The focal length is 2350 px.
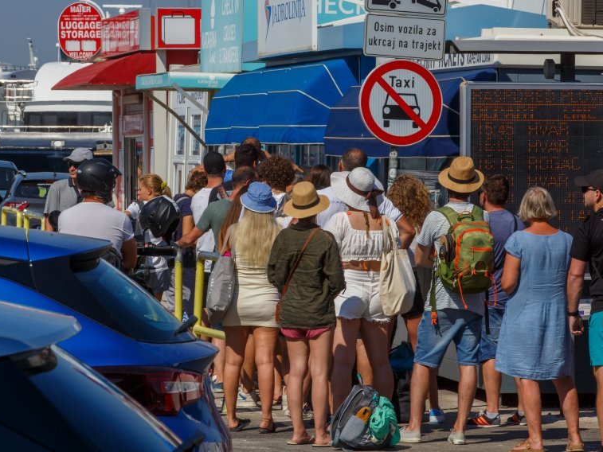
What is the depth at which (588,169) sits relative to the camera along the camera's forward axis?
62.8 ft

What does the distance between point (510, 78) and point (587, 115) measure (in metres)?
4.40

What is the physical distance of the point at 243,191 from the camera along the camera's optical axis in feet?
57.0

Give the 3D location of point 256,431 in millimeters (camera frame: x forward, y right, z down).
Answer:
(16593, -315, 1454)

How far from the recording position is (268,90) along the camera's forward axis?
123ft

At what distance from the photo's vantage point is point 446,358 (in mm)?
19268

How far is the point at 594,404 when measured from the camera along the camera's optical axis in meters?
18.9

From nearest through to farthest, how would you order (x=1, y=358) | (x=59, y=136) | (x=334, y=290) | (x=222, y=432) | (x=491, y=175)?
(x=1, y=358) < (x=222, y=432) < (x=334, y=290) < (x=491, y=175) < (x=59, y=136)

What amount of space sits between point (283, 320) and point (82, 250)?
605 centimetres

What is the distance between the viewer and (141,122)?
59711 mm

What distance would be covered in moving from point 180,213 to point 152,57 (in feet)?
118

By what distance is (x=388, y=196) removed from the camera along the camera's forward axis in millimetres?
17611

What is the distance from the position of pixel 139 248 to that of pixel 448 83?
8643mm

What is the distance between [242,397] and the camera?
18.8 metres

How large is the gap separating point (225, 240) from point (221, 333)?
34.4 inches

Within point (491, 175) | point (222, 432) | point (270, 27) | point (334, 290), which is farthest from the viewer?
point (270, 27)

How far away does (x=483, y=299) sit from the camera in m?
15.8

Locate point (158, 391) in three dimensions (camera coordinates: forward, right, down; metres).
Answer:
(8.85, -0.54, 0.62)

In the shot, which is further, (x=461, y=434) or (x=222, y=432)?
(x=461, y=434)

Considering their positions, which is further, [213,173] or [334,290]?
[213,173]

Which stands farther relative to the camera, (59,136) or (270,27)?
(59,136)

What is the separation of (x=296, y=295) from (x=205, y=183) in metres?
6.79

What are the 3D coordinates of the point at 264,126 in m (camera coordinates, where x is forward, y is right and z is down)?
(36.34, -0.58, -1.55)
